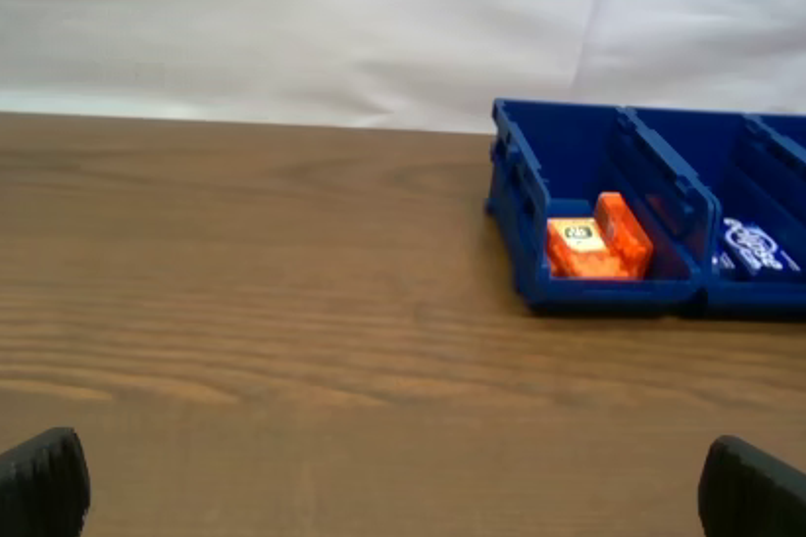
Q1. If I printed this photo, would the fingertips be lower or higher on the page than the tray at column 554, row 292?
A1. Lower.

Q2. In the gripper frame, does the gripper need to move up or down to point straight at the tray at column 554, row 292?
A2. Down.

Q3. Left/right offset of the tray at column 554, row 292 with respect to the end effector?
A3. 3.3 inches to the right.

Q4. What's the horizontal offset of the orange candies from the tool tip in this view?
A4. 4.6 inches to the right.

